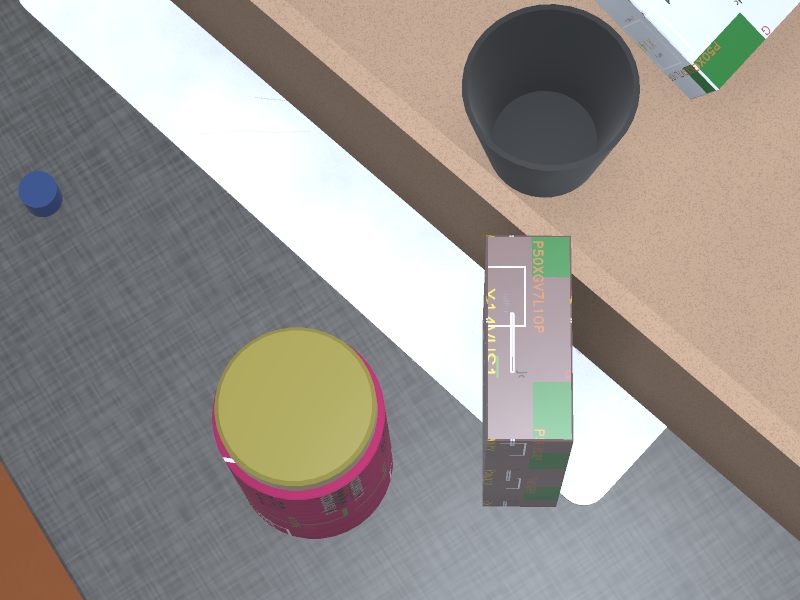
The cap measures 0.021 meters across.
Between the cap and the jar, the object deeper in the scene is the cap.
